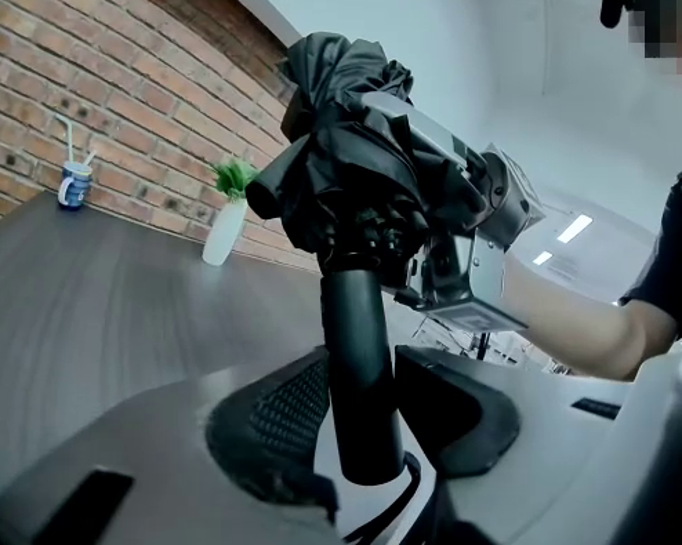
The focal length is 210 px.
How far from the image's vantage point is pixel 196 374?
0.252 m

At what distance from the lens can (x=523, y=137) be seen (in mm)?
1185

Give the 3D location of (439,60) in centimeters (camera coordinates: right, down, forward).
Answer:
(50.1, -112.9, 69.6)

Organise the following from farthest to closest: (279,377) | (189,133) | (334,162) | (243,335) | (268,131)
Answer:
(268,131) > (189,133) > (243,335) > (334,162) > (279,377)

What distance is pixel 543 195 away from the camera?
1.210m

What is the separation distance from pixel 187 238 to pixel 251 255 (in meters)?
0.250

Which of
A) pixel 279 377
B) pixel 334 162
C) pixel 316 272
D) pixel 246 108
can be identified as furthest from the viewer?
pixel 316 272

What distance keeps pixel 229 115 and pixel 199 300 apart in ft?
1.722

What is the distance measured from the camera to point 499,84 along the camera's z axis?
1267mm

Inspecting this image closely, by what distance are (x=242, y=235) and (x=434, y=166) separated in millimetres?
747

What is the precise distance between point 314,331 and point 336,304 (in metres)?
0.468

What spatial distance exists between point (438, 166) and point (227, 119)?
26.61 inches

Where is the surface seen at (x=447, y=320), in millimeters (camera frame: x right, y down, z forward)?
(78, 38, 142)

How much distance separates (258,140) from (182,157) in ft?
0.794

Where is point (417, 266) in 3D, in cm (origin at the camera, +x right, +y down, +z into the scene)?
(5.4, -0.3, 14.2)

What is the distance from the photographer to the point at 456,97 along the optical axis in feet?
3.104

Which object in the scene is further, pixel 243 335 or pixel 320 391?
pixel 243 335

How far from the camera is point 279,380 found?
70mm

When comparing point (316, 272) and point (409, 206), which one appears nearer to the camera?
point (409, 206)

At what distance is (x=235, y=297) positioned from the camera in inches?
19.11

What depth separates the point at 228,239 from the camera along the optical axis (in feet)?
1.800

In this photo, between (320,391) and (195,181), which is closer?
(320,391)

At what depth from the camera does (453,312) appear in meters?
0.124
